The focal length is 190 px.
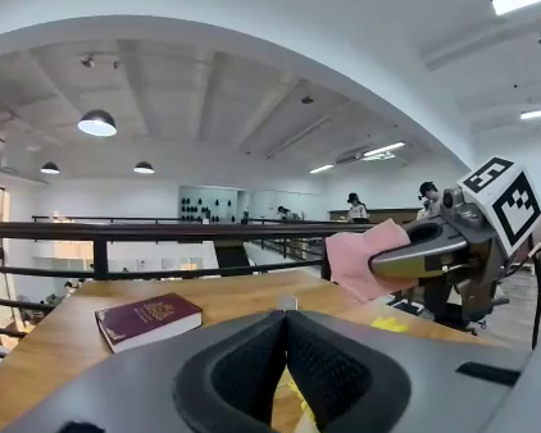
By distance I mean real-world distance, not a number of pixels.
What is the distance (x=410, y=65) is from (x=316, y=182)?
4.594 metres

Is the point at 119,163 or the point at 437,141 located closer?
the point at 437,141

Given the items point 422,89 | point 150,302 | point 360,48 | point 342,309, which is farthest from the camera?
point 422,89

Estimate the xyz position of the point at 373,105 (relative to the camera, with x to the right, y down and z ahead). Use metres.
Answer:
(0.914, -1.009, 1.467)

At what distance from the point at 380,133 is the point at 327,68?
3800 mm

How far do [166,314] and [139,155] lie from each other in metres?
5.893

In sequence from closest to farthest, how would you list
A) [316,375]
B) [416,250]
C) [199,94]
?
[316,375] < [416,250] < [199,94]

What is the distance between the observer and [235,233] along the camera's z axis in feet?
3.065

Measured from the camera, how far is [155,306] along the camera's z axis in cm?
41.5

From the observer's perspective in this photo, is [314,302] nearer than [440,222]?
No

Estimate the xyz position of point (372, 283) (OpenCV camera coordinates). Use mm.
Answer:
(119, 80, 203)

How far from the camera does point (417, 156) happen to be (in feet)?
13.394

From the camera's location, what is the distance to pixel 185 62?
2.562 m

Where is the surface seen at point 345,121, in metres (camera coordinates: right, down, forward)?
(1.657, -2.161, 3.900)

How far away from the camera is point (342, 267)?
0.216 meters

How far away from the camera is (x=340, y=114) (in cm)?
368.3

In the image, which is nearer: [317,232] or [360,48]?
[317,232]

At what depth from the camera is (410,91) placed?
1640 millimetres

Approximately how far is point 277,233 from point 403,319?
701 mm

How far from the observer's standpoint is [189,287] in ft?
2.220

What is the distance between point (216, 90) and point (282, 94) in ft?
4.282

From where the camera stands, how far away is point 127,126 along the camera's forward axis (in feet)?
13.219

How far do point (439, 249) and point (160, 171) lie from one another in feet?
20.032
